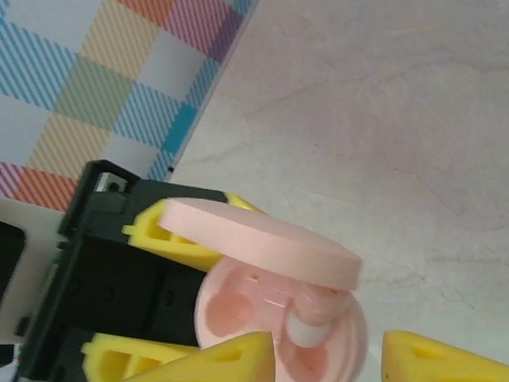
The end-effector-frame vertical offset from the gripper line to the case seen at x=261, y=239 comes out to two centimetres up.
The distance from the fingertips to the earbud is two centimetres.
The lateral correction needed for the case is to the left.
